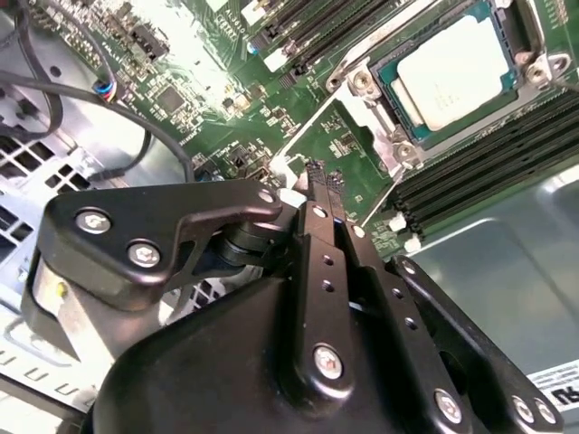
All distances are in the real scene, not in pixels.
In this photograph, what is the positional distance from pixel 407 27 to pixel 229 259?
0.136m

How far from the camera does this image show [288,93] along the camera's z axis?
18.6 cm

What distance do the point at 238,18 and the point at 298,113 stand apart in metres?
0.054

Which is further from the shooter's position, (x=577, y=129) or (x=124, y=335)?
(x=577, y=129)

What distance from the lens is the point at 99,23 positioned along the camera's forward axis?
16.9 centimetres

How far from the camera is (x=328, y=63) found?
17.6 cm

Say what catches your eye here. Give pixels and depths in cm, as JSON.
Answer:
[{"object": "cpu", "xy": [457, 72], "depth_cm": 16.9}]

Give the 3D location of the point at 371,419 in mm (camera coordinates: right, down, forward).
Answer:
(15, 37, 64)

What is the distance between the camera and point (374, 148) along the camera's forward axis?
0.188 meters

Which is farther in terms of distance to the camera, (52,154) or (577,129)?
(52,154)

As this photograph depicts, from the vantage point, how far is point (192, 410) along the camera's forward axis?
0.172ft

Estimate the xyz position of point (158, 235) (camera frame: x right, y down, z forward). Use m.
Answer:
(-0.028, 0.004, 0.078)

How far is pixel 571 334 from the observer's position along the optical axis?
0.150m

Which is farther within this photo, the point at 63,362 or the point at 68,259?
the point at 63,362

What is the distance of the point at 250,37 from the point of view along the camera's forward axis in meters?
0.170

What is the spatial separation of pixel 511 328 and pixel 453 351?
0.093m

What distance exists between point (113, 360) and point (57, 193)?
180 mm

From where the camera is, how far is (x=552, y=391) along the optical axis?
141mm
